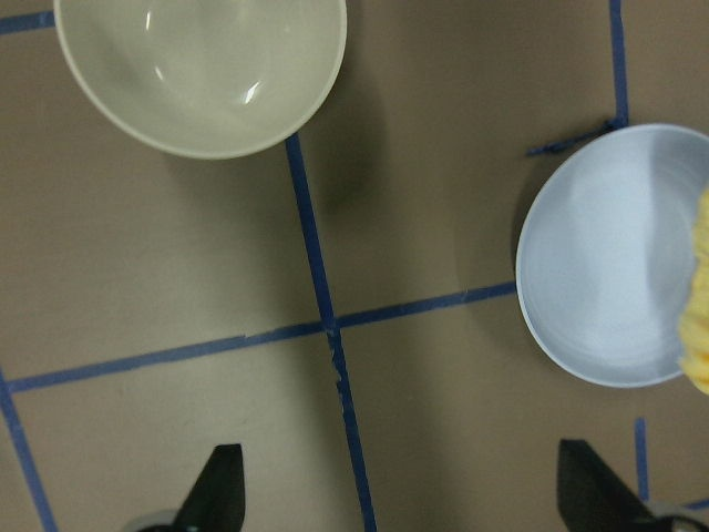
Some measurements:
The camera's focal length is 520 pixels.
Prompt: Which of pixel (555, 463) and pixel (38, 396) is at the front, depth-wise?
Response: pixel (38, 396)

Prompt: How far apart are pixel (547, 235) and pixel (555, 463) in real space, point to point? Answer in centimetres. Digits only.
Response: 19.4

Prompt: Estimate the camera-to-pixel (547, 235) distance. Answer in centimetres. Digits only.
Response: 37.8

